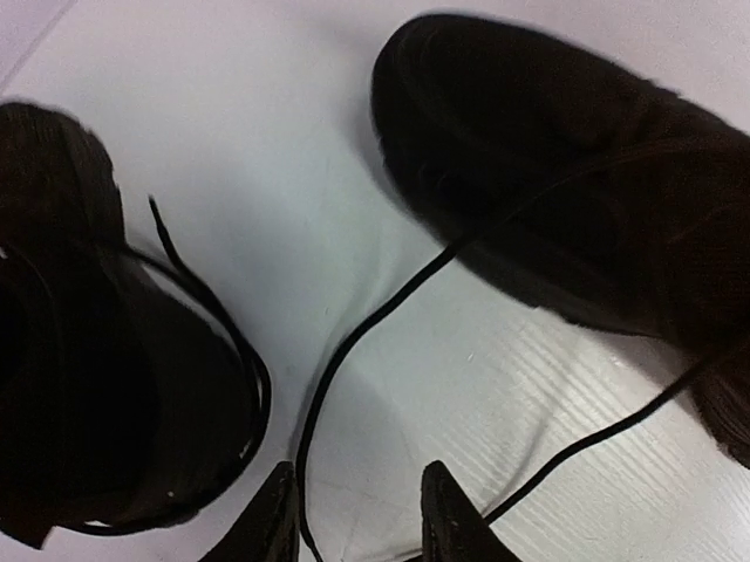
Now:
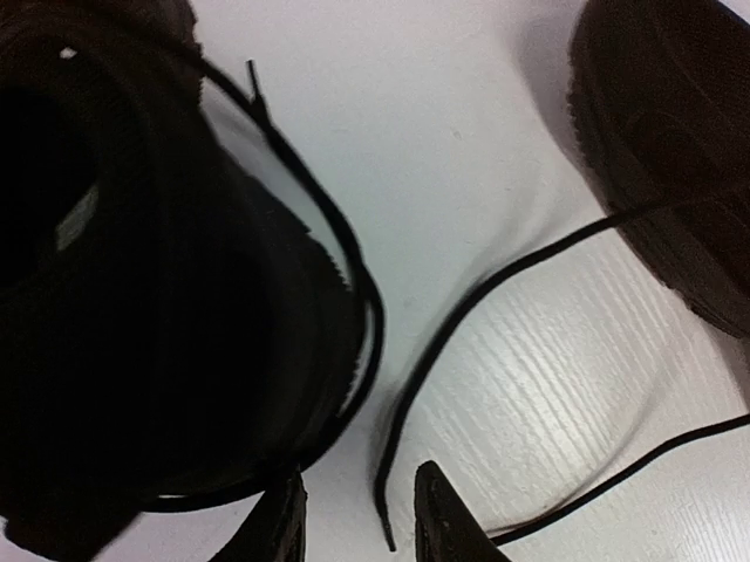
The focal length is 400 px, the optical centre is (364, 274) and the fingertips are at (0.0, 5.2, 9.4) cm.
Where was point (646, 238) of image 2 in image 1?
[489, 268]
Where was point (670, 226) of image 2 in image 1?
[486, 254]
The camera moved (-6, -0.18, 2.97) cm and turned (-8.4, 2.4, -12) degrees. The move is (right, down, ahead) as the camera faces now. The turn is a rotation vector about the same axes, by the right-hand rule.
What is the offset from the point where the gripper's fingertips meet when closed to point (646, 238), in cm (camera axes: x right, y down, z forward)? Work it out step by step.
Match in image 1: (489, 268)
Lens distortion: too large to triangulate
Depth by eye: about 12.2 cm
Right of the camera: about 10.4 cm
Down from the camera: about -1.3 cm
Offset = (right, down, depth) - fingertips = (10.4, -1.3, 12.2) - (0.0, 5.2, 9.4) = (10.4, -6.5, 2.8) cm
Would closing now pinch that exact spot? no
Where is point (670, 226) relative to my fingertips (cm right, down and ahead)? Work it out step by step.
Match in image 1: (486, 254)
Lens distortion: too large to triangulate
Depth by eye: about 10.7 cm
Right of the camera: about 10.3 cm
Down from the camera: about -1.6 cm
Offset = (right, down, depth) - fingertips = (10.3, -1.6, 10.7) - (0.0, 5.2, 9.4) = (10.3, -6.8, 1.3) cm
Would closing now pinch that exact spot? no
